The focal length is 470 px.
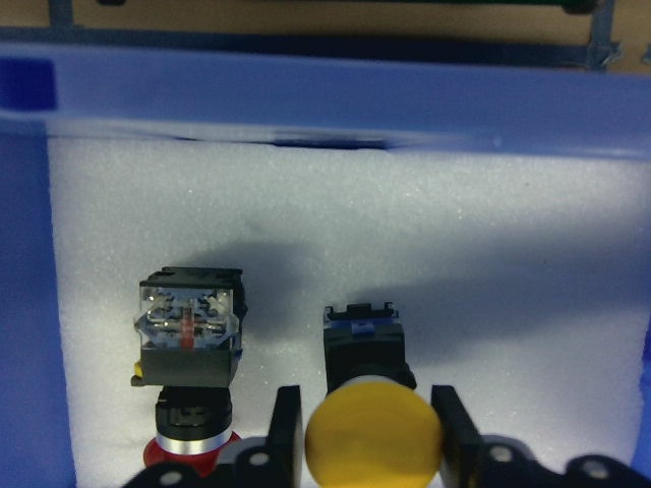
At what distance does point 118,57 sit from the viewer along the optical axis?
0.259 feet

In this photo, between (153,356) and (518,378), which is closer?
(153,356)

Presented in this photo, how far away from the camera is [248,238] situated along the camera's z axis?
0.20 meters

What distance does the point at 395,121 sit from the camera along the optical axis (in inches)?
3.37

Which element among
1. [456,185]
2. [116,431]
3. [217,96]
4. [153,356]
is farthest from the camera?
[116,431]

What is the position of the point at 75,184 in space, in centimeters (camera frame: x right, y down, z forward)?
(-10.4, -2.5, 19.3)

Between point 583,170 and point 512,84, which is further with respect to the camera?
point 583,170

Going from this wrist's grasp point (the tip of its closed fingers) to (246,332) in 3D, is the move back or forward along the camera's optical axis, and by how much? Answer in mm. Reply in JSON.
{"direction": "forward", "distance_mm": 43}

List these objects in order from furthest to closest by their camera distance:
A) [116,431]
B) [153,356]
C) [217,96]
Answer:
1. [116,431]
2. [153,356]
3. [217,96]

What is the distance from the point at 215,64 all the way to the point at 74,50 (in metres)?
0.02

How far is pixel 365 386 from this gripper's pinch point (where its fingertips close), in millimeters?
33

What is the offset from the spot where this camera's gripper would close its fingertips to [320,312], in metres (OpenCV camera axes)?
(-0.016, -0.029, 0.042)

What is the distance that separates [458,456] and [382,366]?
46mm

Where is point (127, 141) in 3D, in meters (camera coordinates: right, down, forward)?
(-0.081, -0.042, 0.190)

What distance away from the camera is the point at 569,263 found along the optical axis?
202 millimetres

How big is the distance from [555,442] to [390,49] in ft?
0.64

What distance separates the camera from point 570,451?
220mm

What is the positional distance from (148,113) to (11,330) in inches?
5.54

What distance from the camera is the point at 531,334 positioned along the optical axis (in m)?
0.21

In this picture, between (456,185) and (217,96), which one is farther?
(456,185)

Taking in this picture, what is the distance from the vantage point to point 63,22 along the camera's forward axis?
0.20 meters

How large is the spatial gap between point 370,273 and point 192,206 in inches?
3.11

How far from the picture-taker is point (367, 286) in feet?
0.66

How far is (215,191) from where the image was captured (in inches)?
7.58

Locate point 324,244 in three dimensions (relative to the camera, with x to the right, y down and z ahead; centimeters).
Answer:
(-0.1, -0.1, 19.6)

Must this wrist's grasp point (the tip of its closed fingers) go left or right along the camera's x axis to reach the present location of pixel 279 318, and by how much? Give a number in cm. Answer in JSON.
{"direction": "left", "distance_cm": 3.3}
